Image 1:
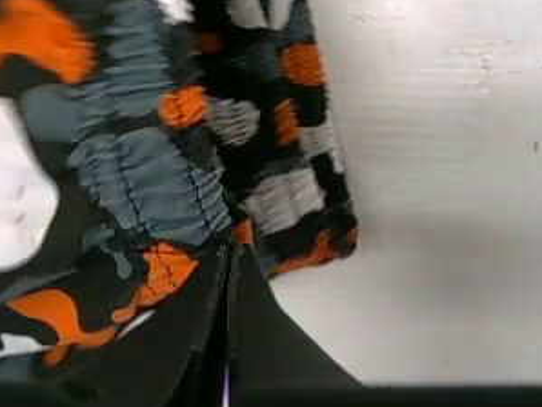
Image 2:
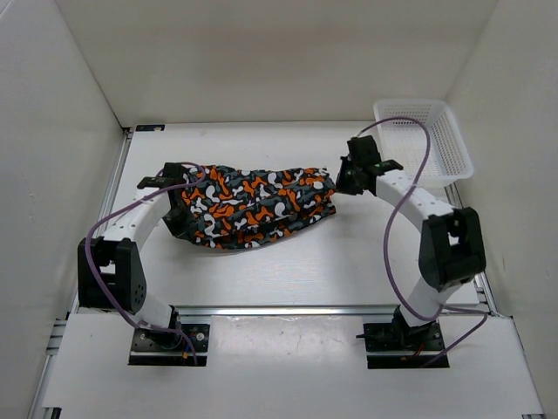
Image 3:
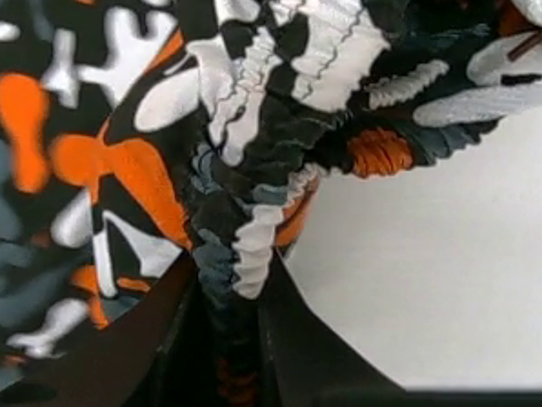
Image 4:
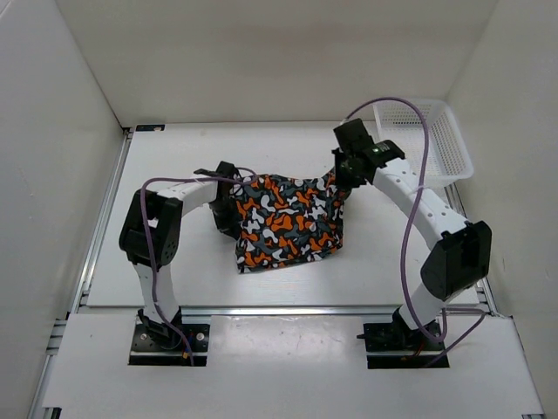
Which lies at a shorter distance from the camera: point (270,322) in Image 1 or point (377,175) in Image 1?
point (270,322) in Image 1
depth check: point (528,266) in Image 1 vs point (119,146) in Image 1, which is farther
point (528,266) in Image 1
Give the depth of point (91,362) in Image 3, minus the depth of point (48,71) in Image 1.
-9.7 cm
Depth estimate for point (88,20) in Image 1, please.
roughly 17.2 cm
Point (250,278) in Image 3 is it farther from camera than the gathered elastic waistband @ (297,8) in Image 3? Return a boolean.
true
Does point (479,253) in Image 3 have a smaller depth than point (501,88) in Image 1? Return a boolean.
false
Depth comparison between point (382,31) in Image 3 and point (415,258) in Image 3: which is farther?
point (415,258) in Image 3
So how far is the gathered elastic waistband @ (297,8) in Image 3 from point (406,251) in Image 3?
roughly 23.9 cm
